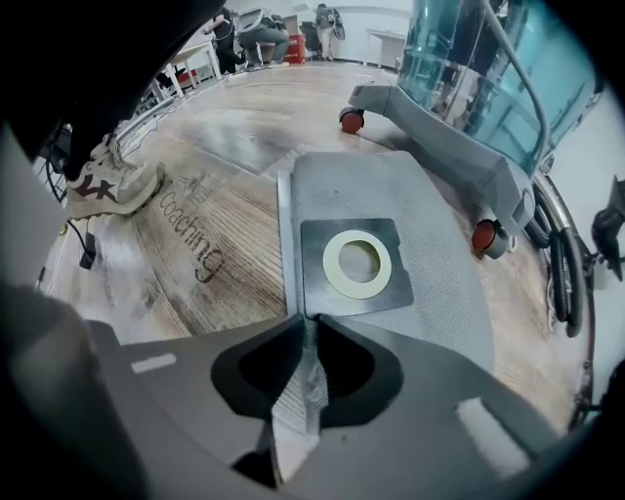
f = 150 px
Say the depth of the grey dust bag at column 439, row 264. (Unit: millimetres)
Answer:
Depth: 127 millimetres.
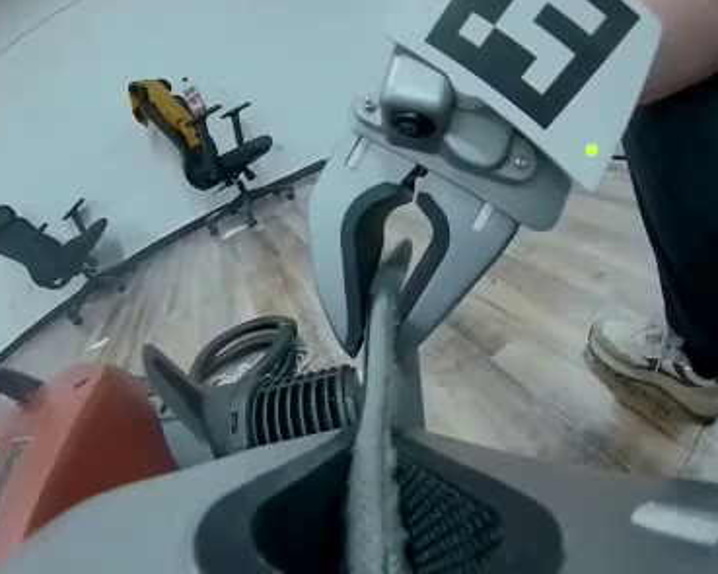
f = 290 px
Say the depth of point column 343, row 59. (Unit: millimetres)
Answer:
Depth: 2231 millimetres.
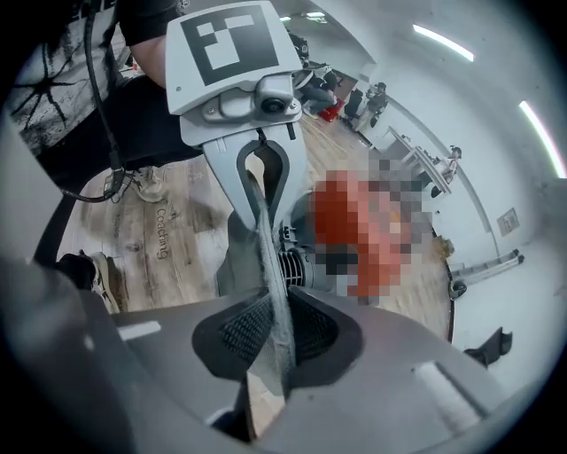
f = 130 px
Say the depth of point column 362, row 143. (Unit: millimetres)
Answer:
Depth: 2897 millimetres.
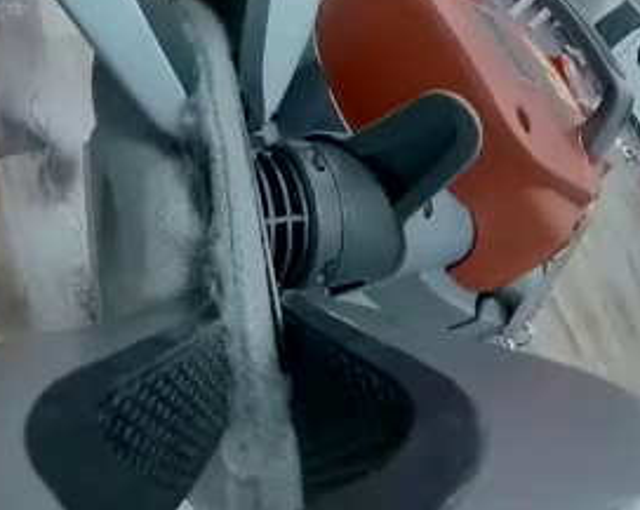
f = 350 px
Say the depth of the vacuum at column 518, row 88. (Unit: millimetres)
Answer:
Depth: 146 millimetres.
